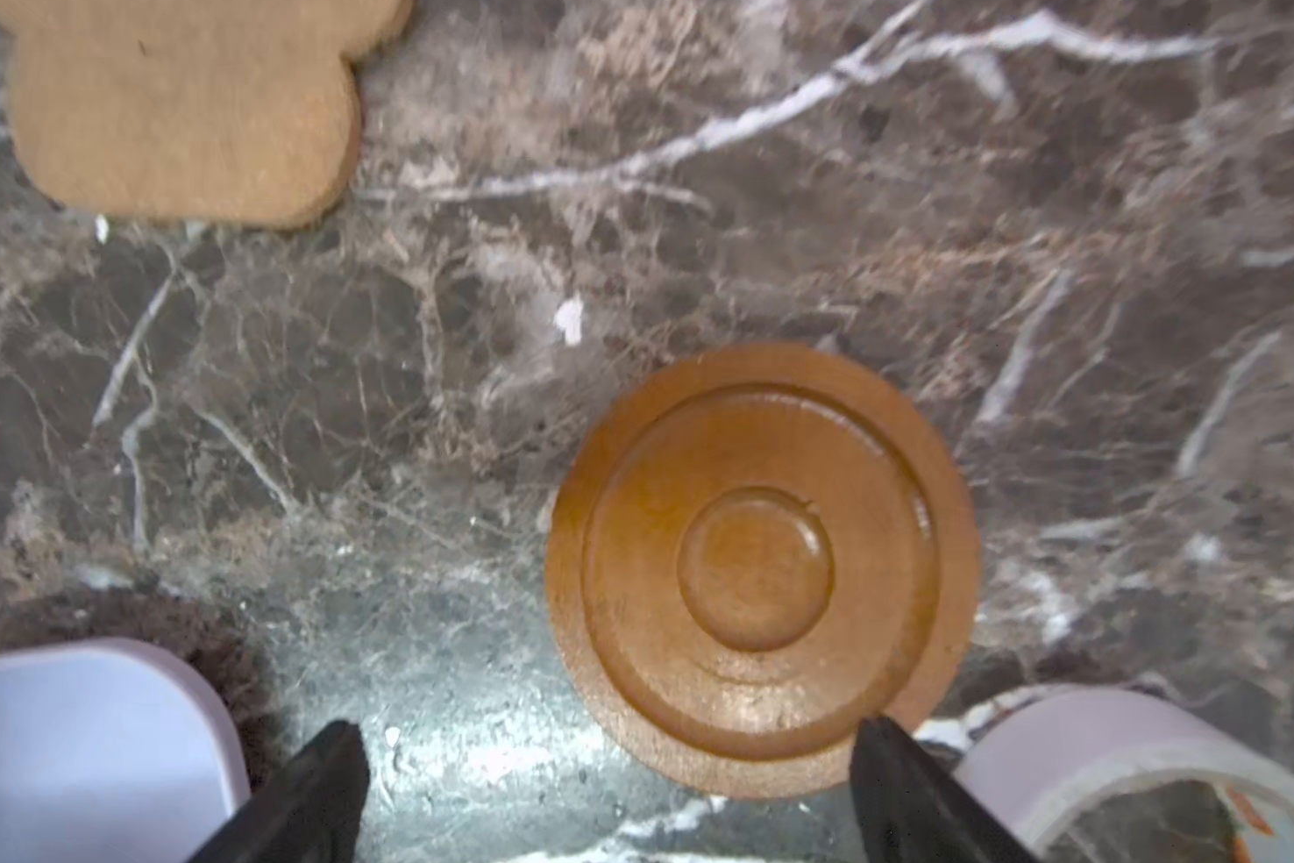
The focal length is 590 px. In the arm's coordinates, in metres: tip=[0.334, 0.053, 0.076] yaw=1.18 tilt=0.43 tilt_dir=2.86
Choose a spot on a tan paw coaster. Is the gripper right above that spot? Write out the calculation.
Tan paw coaster: at (191, 10)
Going straight down, the gripper lands at: (607, 611)
Offset right in the picture ≈ -0.105 m
Offset up in the picture ≈ 0.143 m
Picture right, in the arm's axes = (cos(yaw), sin(yaw)) = (cos(1.18), sin(1.18)) = (0.381, 0.925)
Picture up, in the arm's axes = (-sin(yaw), cos(yaw)) = (-0.925, 0.381)
Move = offset right * picture right + offset up * picture up = -0.105 * (0.381, 0.925) + 0.143 * (-0.925, 0.381) = (-0.172, -0.043) m
Target = tip + move = (0.334, 0.053) + (-0.172, -0.043) = (0.162, 0.010) m
Distance to move = sqrt((-0.172)^2 + (-0.043)^2) = 0.177 m
Lined up (within 0.02 m)? 0.177 >= 0.02, so no
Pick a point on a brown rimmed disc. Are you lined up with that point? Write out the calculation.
Brown rimmed disc: at (764, 555)
Going straight down, the gripper lands at: (607, 611)
Offset right in the picture ≈ 0.041 m
Offset up in the picture ≈ 0.013 m
Picture right, in the arm's axes = (cos(yaw), sin(yaw)) = (cos(1.18), sin(1.18)) = (0.381, 0.925)
Picture up, in the arm's axes = (-sin(yaw), cos(yaw)) = (-0.925, 0.381)
Move = offset right * picture right + offset up * picture up = 0.041 * (0.381, 0.925) + 0.013 * (-0.925, 0.381) = (0.004, 0.043) m
Target = tip + move = (0.334, 0.053) + (0.004, 0.043) = (0.338, 0.096) m
Distance to move = sqrt(0.004^2 + 0.043^2) = 0.043 m
Lined up (within 0.02 m)? 0.043 >= 0.02, so no
